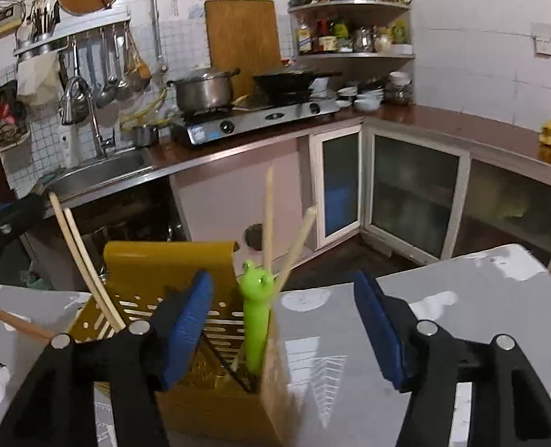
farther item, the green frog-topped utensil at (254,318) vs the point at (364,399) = The point at (364,399)
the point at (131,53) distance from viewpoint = 40.9 inches
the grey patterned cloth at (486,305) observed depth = 10.9 inches
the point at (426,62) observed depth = 52.0 inches
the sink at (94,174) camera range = 36.8 inches
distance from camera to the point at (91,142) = 45.1 inches
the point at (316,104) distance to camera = 46.3 inches
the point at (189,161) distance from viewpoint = 35.2 inches
